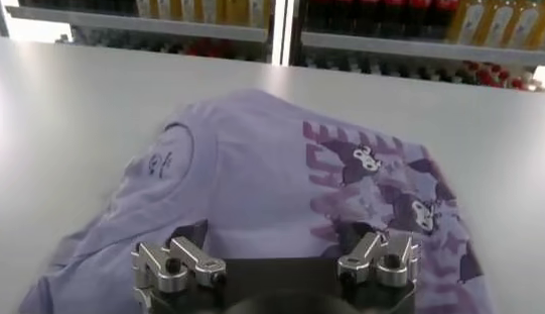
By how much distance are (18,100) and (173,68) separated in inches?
7.85

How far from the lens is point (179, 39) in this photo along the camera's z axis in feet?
4.214

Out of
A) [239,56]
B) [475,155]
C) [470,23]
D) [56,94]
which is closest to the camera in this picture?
[475,155]

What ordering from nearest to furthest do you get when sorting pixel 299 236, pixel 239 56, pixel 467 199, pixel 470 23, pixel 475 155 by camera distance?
pixel 299 236 → pixel 467 199 → pixel 475 155 → pixel 470 23 → pixel 239 56

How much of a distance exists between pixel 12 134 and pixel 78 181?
0.114 m

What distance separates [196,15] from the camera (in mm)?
1029

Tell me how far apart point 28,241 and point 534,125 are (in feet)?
1.738

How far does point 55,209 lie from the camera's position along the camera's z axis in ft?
0.794

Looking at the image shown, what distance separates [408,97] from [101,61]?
0.451 meters

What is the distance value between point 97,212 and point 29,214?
0.047 metres

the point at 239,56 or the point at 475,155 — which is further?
the point at 239,56

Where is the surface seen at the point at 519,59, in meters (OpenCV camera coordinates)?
(0.712, -0.282, 0.963)

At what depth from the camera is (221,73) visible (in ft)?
1.579

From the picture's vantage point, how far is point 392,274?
0.502ft

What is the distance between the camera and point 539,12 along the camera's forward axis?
0.916 m

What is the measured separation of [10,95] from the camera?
38.2 centimetres

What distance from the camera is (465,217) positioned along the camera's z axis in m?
0.263

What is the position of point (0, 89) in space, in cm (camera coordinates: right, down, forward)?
(-33.6, -8.3, 39.3)

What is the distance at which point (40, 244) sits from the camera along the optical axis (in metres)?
0.216

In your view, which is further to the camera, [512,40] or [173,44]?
[173,44]

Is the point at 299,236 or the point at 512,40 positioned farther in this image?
the point at 512,40

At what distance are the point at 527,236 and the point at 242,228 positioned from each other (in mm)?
212

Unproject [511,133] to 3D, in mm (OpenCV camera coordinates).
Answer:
(276, -27, 387)
